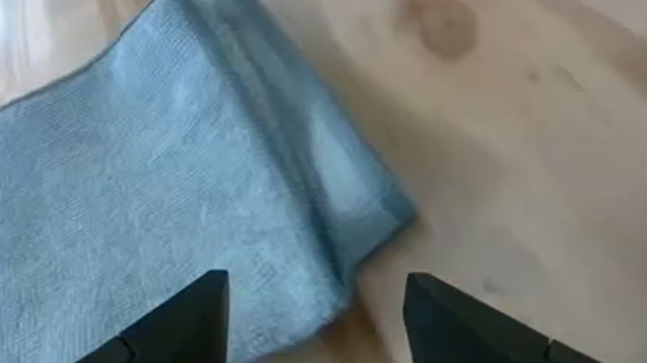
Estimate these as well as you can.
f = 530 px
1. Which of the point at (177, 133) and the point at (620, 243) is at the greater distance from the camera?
Looks like the point at (177, 133).
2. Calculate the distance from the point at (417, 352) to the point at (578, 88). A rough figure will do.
About 89 millimetres apart.
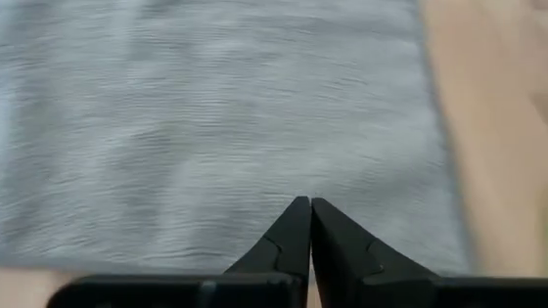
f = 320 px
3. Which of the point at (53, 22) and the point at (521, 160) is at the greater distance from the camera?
Looks like the point at (53, 22).
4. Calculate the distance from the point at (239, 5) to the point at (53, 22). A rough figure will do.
About 116 millimetres apart.
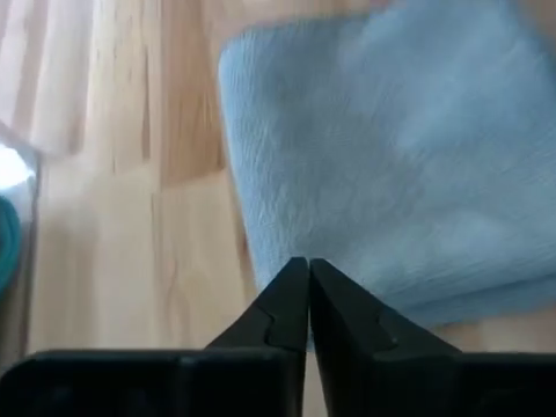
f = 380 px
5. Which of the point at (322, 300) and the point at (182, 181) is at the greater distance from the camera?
Looks like the point at (182, 181).
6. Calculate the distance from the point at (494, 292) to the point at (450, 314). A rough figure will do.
About 17 millimetres apart.
